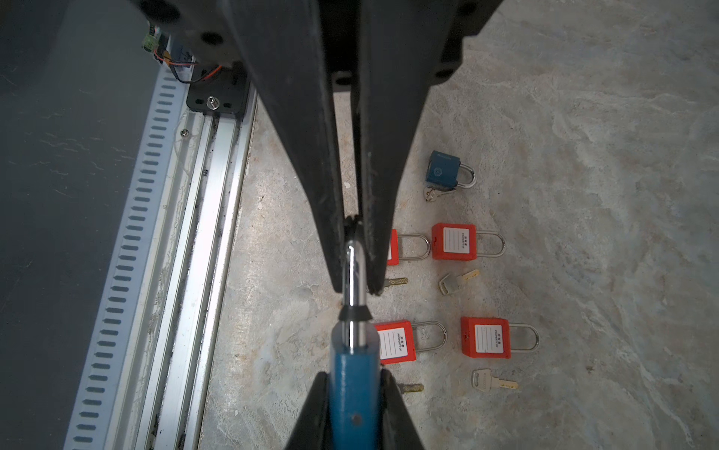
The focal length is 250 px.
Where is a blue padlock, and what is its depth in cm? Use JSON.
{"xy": [445, 164], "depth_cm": 31.5}
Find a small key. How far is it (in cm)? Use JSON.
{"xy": [485, 381], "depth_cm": 28.8}
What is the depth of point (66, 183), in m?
0.304
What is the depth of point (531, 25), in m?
0.372
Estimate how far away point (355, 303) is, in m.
0.075
